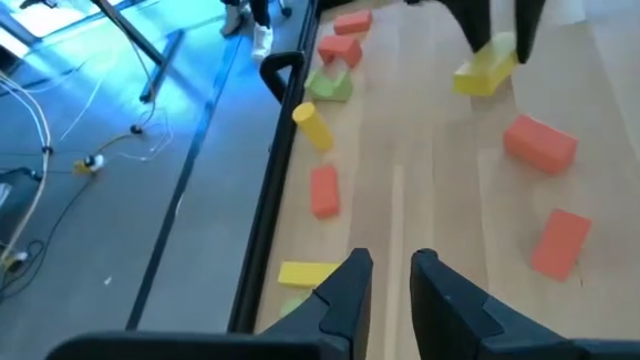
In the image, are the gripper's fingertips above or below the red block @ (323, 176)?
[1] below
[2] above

1

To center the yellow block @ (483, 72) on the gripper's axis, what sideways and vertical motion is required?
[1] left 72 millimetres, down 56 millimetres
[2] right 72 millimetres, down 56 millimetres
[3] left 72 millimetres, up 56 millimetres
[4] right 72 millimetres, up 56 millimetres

4

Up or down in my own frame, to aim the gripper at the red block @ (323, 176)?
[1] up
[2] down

2

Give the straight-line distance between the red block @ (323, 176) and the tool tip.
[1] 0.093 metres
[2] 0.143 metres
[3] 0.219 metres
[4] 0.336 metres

4

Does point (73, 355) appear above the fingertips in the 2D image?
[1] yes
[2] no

2

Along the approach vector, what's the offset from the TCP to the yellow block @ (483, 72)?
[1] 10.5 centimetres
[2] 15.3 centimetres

2

